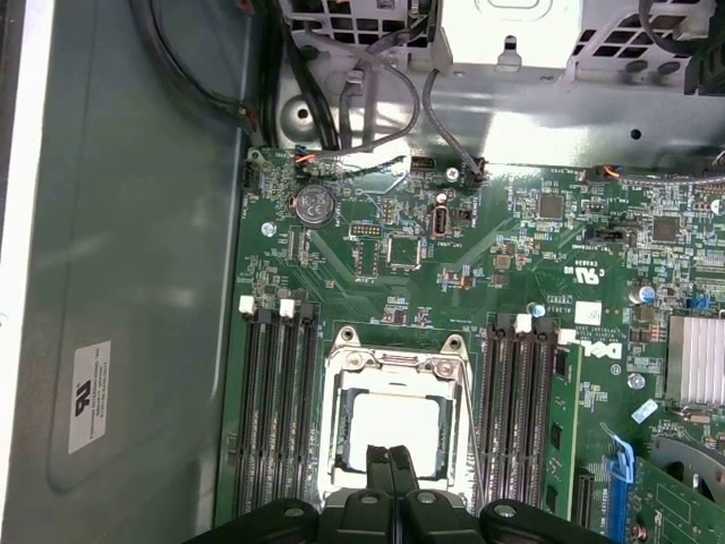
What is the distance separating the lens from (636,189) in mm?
229

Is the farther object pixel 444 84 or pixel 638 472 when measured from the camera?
pixel 444 84

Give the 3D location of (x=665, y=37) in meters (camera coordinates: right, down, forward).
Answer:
(0.148, -0.117, 0.217)

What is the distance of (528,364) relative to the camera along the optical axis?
225 millimetres

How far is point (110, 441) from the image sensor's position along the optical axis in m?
0.14

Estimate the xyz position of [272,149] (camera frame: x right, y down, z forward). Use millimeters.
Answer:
(-49, -69, 242)

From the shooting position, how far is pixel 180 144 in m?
0.17

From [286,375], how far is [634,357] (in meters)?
0.18

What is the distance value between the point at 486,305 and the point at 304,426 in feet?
0.37

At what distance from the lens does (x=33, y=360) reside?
108 millimetres

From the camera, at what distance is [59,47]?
0.351ft

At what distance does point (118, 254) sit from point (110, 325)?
0.073 feet

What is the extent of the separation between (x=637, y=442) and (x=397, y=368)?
0.418 ft

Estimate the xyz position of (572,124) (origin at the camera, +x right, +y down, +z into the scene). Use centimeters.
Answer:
(11.6, -8.5, 24.5)

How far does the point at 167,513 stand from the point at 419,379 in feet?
0.42

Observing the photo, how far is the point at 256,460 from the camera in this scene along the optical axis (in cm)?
23.4

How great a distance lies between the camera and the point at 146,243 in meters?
0.15

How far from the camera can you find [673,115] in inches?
9.57

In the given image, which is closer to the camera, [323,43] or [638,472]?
[638,472]

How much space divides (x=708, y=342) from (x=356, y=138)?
208 mm
